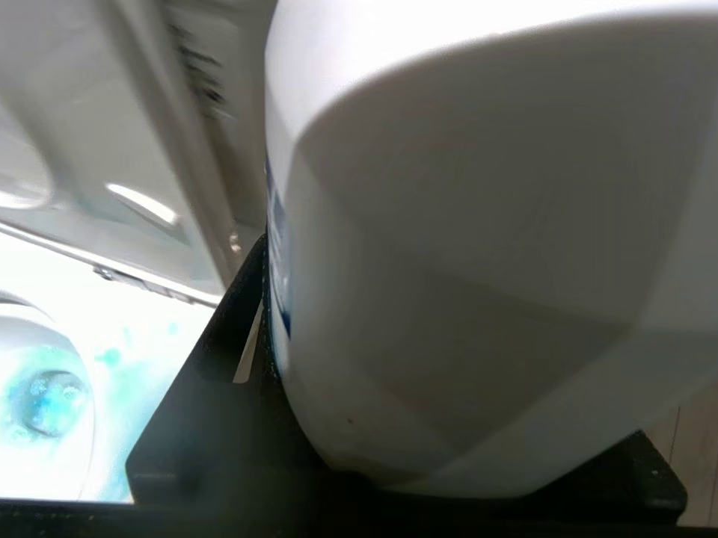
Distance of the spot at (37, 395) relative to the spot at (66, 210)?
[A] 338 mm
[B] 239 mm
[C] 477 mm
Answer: A
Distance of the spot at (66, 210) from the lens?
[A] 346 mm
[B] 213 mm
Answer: A
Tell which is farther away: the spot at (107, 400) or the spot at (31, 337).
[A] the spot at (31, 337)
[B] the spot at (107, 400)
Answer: A
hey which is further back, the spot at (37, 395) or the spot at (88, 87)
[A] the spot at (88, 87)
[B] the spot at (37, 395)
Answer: B
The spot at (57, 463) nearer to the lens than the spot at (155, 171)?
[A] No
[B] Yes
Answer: A
